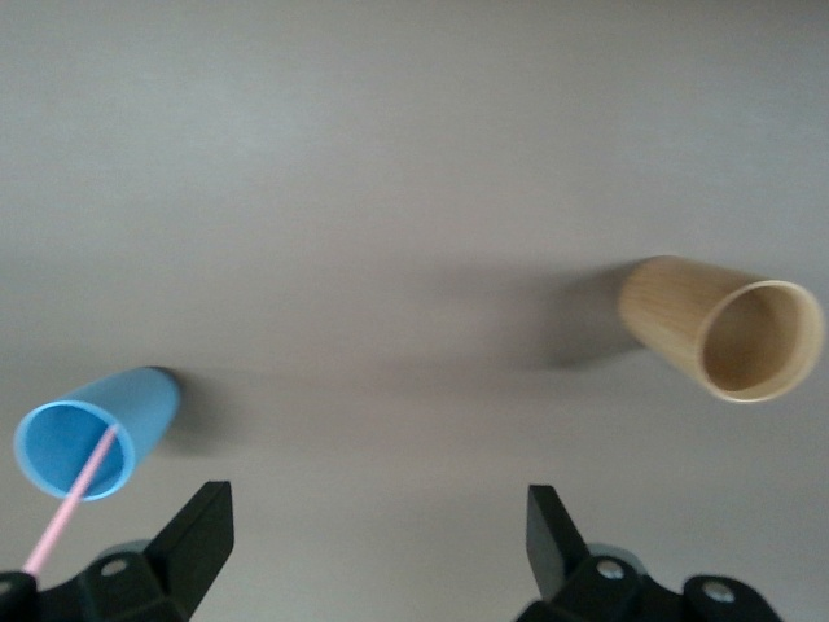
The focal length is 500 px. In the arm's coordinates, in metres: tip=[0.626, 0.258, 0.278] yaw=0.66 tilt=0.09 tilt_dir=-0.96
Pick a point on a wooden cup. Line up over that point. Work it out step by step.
Wooden cup: pixel (744, 333)
Spot straight below the gripper: (403, 314)
Gap right in the picture ≈ 0.259 m
Gap up in the picture ≈ -0.005 m
Picture right, in the arm's axes = (cos(yaw), sin(yaw)) = (cos(0.66), sin(0.66)) = (0.790, 0.613)
Picture up, in the arm's axes = (-sin(yaw), cos(yaw)) = (-0.613, 0.790)
Move = gap right × picture right + gap up × picture up = 0.259 × (0.790, 0.613) + (-0.005) × (-0.613, 0.790) = (0.208, 0.155) m
Goal = tip + move = (0.626, 0.258) + (0.208, 0.155) = (0.834, 0.413) m
Distance to move = √(0.208² + 0.155²) = 0.259 m
Lined up to begin with (within 0.02 m)? 0.259 ≥ 0.02, so no
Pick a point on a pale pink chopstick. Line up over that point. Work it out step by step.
Pale pink chopstick: pixel (35, 563)
Spot straight below the gripper: (403, 314)
Gap right in the picture ≈ -0.223 m
Gap up in the picture ≈ -0.117 m
Picture right, in the arm's axes = (cos(yaw), sin(yaw)) = (cos(0.66), sin(0.66)) = (0.790, 0.613)
Picture up, in the arm's axes = (-sin(yaw), cos(yaw)) = (-0.613, 0.790)
Move = gap right × picture right + gap up × picture up = -0.223 × (0.790, 0.613) + (-0.117) × (-0.613, 0.790) = (-0.104, -0.229) m
Goal = tip + move = (0.626, 0.258) + (-0.104, -0.229) = (0.522, 0.029) m
Distance to move = √((-0.104)² + (-0.229)²) = 0.252 m
Lined up to begin with (within 0.02 m)? 0.252 ≥ 0.02, so no
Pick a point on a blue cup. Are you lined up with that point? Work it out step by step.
Blue cup: pixel (136, 401)
Spot straight below the gripper: (403, 314)
Gap right in the picture ≈ -0.207 m
Gap up in the picture ≈ -0.051 m
Picture right, in the arm's axes = (cos(yaw), sin(yaw)) = (cos(0.66), sin(0.66)) = (0.790, 0.613)
Picture up, in the arm's axes = (-sin(yaw), cos(yaw)) = (-0.613, 0.790)
Move = gap right × picture right + gap up × picture up = -0.207 × (0.790, 0.613) + (-0.051) × (-0.613, 0.790) = (-0.132, -0.167) m
Goal = tip + move = (0.626, 0.258) + (-0.132, -0.167) = (0.494, 0.091) m
Distance to move = √((-0.132)² + (-0.167)²) = 0.213 m
Lined up (within 0.02 m)? 0.213 ≥ 0.02, so no
